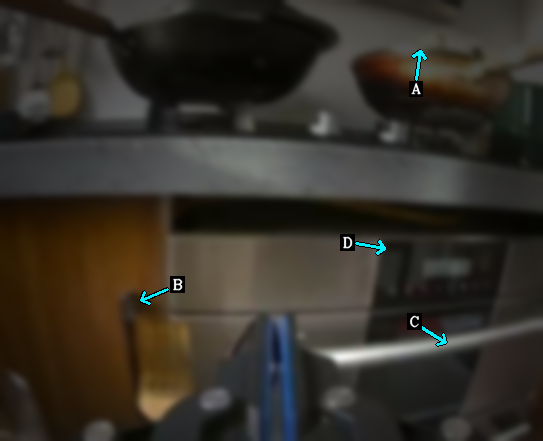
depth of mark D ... 358 mm
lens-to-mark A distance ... 522 mm
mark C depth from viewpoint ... 350 mm
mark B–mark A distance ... 544 mm
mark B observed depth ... 323 mm
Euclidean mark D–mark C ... 127 mm
